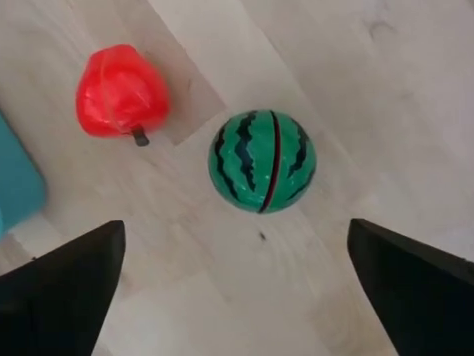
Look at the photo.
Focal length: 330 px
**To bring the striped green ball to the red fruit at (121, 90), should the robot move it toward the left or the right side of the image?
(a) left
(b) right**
(a)

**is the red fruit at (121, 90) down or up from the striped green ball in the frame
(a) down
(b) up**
(b)

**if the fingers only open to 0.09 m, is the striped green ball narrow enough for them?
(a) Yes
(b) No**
(a)

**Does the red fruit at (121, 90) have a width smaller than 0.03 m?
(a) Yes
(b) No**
(b)

